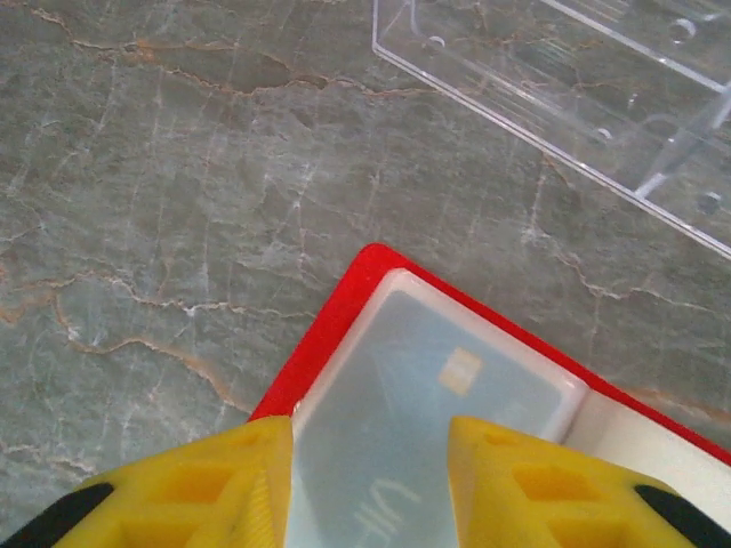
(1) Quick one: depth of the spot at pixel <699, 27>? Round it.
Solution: 6 inches
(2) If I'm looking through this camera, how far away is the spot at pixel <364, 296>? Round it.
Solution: 5 inches
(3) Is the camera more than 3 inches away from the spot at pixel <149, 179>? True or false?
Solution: true
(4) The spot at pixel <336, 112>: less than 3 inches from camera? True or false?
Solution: false
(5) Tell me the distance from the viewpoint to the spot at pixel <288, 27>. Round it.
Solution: 6 inches
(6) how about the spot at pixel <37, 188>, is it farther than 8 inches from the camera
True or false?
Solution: false
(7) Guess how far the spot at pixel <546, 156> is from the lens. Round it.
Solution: 6 inches
